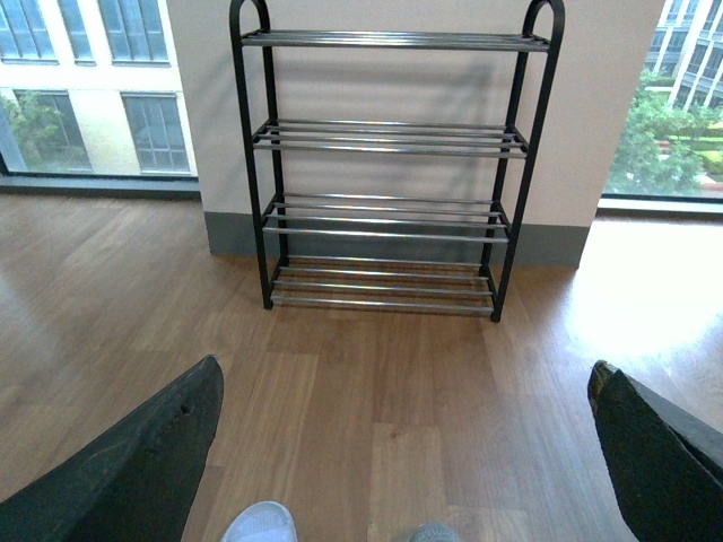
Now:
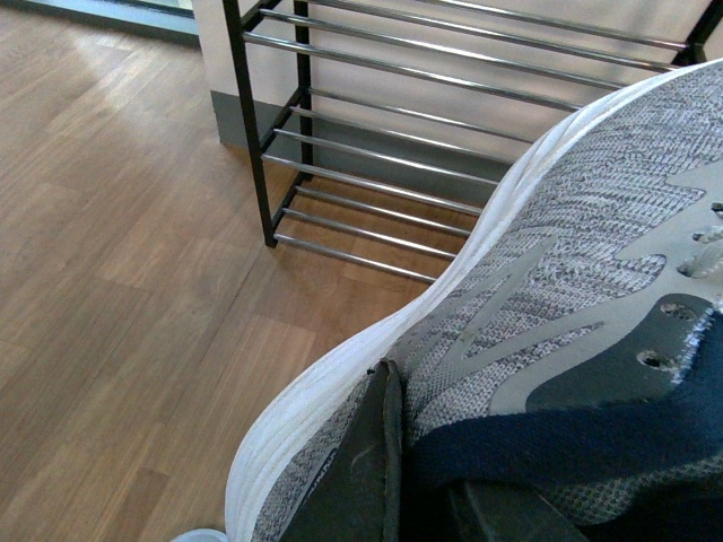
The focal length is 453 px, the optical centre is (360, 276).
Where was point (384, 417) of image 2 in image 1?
on the gripper
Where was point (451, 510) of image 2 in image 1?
on the gripper
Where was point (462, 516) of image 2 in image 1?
on the gripper
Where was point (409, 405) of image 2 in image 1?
on the gripper
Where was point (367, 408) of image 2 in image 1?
on the gripper
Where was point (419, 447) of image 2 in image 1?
on the gripper
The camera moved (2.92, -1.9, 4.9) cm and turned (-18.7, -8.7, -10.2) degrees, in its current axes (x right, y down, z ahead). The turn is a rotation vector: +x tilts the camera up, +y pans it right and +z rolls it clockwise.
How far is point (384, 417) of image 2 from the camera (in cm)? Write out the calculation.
Match in image 1: it moves with the camera, so can't triangulate
Depth by eye ≈ 7.4 cm
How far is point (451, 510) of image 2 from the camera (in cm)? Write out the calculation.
Match in image 1: it moves with the camera, so can't triangulate
Depth by eye ≈ 6.4 cm
